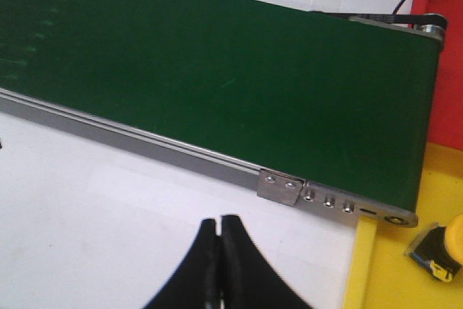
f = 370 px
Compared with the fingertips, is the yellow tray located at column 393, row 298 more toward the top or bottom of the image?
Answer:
The yellow tray located at column 393, row 298 is closer to the bottom edge than the fingertips.
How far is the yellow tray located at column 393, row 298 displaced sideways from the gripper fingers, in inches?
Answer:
My estimate is 5.4 in right.
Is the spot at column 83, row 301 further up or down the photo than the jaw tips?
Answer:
In the photo, the spot at column 83, row 301 appears further down.
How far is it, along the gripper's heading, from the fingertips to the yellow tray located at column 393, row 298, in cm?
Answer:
Close to 14.3 cm.
